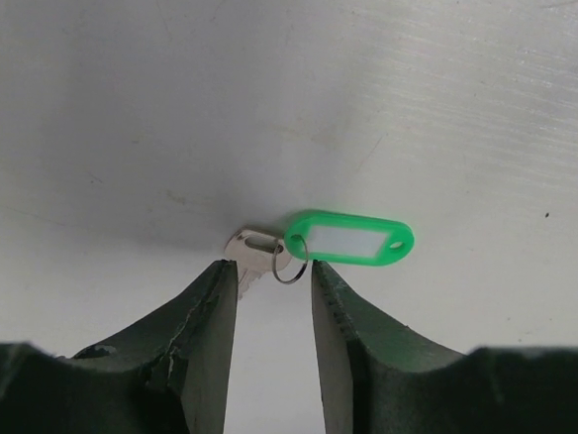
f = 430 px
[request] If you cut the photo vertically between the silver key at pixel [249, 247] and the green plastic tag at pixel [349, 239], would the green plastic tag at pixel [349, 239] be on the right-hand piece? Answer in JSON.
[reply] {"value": "yes"}
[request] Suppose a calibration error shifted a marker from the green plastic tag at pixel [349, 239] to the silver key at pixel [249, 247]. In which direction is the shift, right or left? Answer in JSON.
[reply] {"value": "left"}
